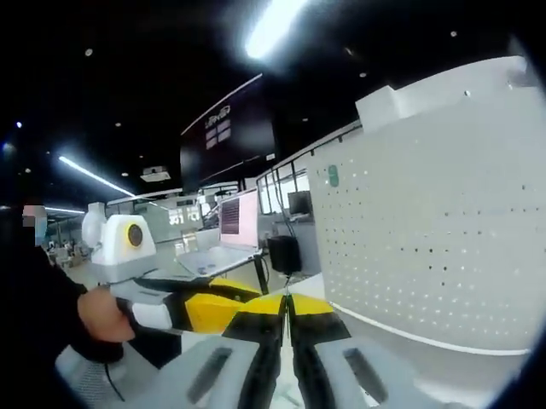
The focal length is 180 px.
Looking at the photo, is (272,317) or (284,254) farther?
(284,254)

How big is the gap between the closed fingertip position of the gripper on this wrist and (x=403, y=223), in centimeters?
19.8

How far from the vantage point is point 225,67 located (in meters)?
1.586

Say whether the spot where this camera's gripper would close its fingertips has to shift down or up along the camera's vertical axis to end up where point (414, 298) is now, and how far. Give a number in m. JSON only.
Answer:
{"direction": "down", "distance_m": 0.091}

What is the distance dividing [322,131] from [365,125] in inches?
58.73

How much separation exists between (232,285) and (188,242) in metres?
5.350

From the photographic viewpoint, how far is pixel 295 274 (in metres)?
2.563

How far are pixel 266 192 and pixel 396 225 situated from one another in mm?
5541

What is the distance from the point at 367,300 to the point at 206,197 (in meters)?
5.684

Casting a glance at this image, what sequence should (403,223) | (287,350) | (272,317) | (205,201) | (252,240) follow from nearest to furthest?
1. (272,317)
2. (403,223)
3. (287,350)
4. (252,240)
5. (205,201)

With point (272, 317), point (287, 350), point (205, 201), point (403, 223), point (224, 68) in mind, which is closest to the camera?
point (272, 317)

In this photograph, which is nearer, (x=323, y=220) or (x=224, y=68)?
(x=323, y=220)

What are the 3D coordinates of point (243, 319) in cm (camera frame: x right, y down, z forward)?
(-1.8, 5.0, 7.0)

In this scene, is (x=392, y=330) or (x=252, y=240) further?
(x=252, y=240)

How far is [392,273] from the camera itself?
25.0cm

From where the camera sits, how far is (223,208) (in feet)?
2.850

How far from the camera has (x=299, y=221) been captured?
2773 millimetres

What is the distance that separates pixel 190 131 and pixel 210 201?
4.853 meters

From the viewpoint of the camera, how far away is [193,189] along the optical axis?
0.781 metres

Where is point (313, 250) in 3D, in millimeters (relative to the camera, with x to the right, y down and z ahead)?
(405, 560, 2396)

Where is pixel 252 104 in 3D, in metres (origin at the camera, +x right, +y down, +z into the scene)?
(-0.111, -0.369, 0.551)

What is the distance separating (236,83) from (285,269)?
2.726 metres

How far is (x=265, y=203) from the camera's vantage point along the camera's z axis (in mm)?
5613

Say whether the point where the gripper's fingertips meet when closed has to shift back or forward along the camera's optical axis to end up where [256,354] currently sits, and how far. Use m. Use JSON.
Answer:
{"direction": "back", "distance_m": 0.081}

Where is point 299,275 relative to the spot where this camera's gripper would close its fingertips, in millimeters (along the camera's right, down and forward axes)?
(226, 928, 2403)

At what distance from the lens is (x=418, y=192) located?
199 mm

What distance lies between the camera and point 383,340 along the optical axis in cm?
22.9
